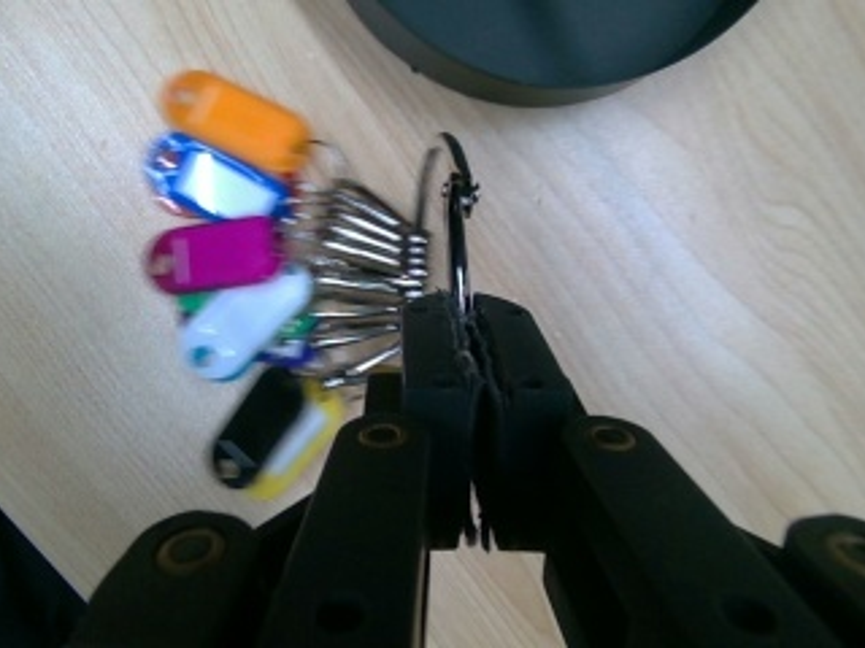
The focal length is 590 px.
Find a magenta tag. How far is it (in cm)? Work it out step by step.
Pixel: (212, 252)
Opposite edges: (146, 264), (283, 247)
Apparent size = sqrt((283 - 146)**2 + (264 - 247)**2) = 138 px
Real size ~ 4.6 cm
Distance = focal length * real size / apparent size = 590 * 4.6 / 138 = 19.7 cm
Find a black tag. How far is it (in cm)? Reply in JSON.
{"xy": [258, 438], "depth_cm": 20.4}
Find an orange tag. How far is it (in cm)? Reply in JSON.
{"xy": [233, 120], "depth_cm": 18.5}
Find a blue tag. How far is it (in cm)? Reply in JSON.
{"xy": [212, 176], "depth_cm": 18.9}
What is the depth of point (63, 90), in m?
0.184
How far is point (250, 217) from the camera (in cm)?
18.5
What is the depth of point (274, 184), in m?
0.189
